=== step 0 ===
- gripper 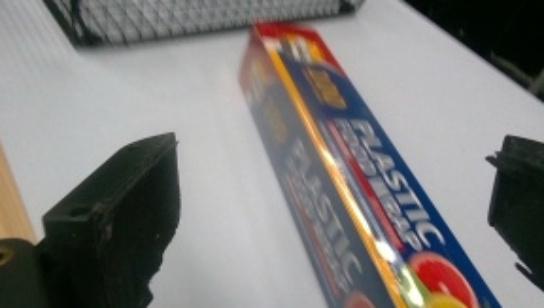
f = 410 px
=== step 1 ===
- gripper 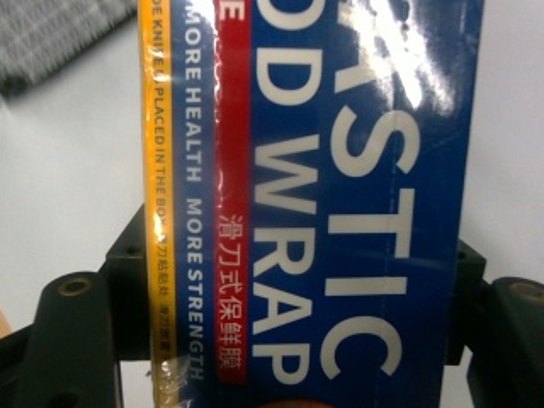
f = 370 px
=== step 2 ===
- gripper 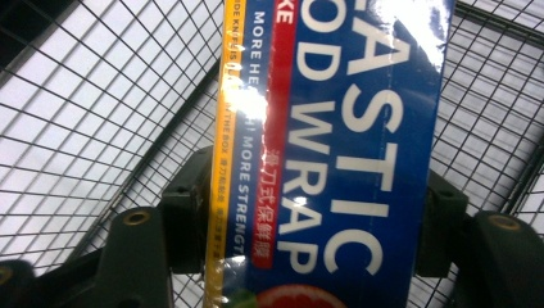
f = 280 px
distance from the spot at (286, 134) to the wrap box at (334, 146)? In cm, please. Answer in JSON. {"estimate_cm": 1.0}
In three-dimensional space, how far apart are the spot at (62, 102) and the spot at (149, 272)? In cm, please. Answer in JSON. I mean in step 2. {"estimate_cm": 11.9}
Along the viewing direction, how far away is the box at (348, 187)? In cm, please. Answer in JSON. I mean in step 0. {"estimate_cm": 20.6}
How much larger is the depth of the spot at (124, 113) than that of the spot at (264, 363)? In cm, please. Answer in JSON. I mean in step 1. {"estimate_cm": 15.5}
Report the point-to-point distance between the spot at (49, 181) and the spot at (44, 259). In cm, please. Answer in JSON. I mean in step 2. {"estimate_cm": 6.2}
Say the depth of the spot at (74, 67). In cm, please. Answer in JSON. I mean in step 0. {"estimate_cm": 29.5}
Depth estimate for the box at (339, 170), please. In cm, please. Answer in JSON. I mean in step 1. {"estimate_cm": 5.5}
